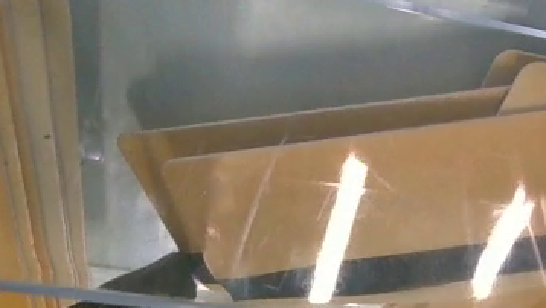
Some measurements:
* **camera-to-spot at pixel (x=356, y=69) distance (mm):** 116
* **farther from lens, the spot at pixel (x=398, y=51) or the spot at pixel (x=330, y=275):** spot at pixel (x=330, y=275)
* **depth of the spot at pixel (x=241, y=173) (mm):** 127
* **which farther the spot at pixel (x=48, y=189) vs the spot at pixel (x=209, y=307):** spot at pixel (x=209, y=307)
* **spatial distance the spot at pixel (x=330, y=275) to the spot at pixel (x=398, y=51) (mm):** 53
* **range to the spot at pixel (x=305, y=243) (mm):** 136
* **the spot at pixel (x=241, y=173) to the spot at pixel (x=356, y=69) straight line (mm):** 30
